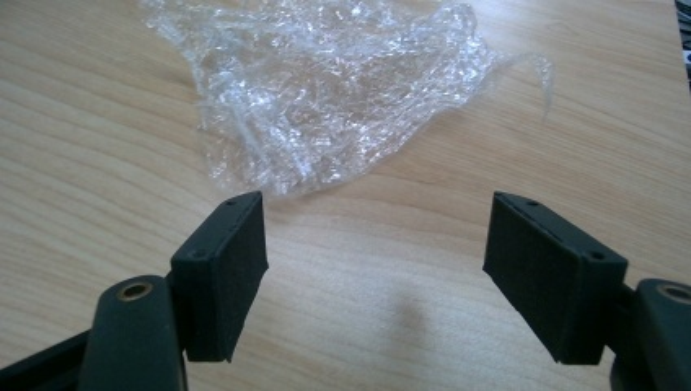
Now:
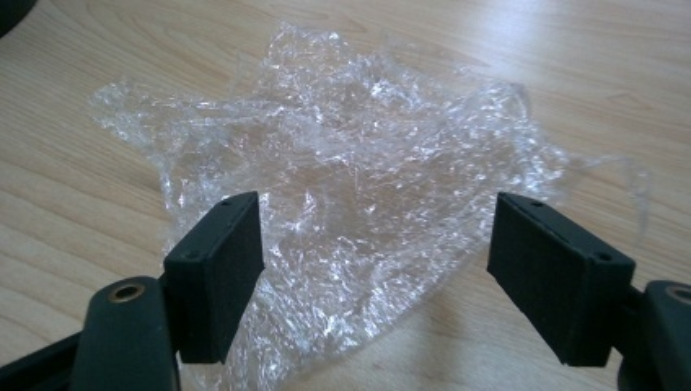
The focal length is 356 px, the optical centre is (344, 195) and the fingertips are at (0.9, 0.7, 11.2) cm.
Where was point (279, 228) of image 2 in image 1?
[284, 104]
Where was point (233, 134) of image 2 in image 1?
[247, 36]
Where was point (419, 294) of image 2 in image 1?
[387, 148]
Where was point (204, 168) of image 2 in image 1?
[225, 61]
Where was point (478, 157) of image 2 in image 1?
[433, 56]
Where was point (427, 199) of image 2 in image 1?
[394, 85]
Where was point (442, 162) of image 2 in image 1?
[406, 59]
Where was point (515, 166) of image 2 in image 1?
[460, 64]
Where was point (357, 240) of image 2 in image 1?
[341, 112]
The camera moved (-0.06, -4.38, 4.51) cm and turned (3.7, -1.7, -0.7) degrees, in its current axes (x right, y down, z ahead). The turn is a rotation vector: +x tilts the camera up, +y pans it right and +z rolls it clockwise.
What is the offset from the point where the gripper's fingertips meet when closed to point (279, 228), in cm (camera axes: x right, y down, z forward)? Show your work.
Match in image 1: (284, 104)
Lens distortion: small
With the camera's turn undone = (284, 104) rotated by (-3.7, 1.7, 0.7) degrees = (297, 128)
Parallax in y = 128 - 228 = -100 px
Pixels from centre = 128 - 195 = -67 px
Depth = (focal length · move down - pixels from centre · move ahead) / parallax = (356 · (-4.38) - (-67) · 4.51) / (-100) = (-1559.28 - (-302.17)) / (-100) = -1257.11 / (-100) = 12.6 cm
Right of the camera = (x - centre x) · depth / focal length = (279 - 344) · 12.6 / 356 = -2.3 cm
Down from the camera = (y - centre y) · depth / focal length = (228 - 195) · 12.6 / 356 = 1.2 cm
Offset = (right, down, depth) - fingertips = (-2.3, 1.2, 12.6) - (0.9, 0.7, 11.2) = (-3.2, 0.5, 1.4) cm
Between the fingers? maybe
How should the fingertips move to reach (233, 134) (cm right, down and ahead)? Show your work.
Match in image 1: (247, 36)
Lens distortion: small
With the camera's turn undone = (247, 36) rotated by (-3.7, 1.7, 0.7) degrees = (262, 63)
Parallax in y = 63 - 134 = -71 px
Pixels from centre = 63 - 195 = -132 px
Depth = (focal length · move down - pixels from centre · move ahead) / parallax = (356 · (-4.38) - (-132) · 4.51) / (-71) = (-1559.28 - (-595.32)) / (-71) = -963.96 / (-71) = 13.6 cm
Right of the camera = (x - centre x) · depth / focal length = (233 - 344) · 13.6 / 356 = -4.2 cm
Down from the camera = (y - centre y) · depth / focal length = (134 - 195) · 13.6 / 356 = -2.3 cm
Offset = (right, down, depth) - fingertips = (-4.2, -2.3, 13.6) - (0.9, 0.7, 11.2) = (-5.1, -3.0, 2.4) cm
Between the fingers? no
